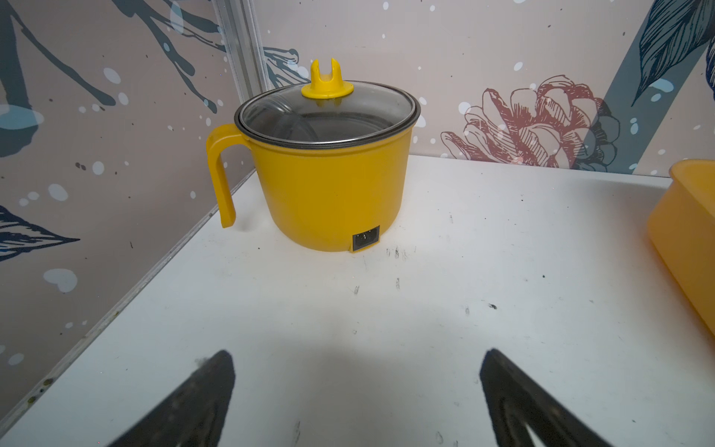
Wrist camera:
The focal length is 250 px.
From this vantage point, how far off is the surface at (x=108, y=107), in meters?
Maybe 0.256 m.
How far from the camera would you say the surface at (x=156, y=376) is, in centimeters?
Roughly 18.4 cm from the viewpoint.
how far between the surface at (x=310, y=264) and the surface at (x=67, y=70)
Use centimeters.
approx 27.2 cm
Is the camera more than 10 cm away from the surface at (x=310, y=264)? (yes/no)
yes
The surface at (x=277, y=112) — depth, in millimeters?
Somewhere near 219 mm.
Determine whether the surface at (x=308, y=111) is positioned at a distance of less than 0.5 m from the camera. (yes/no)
yes
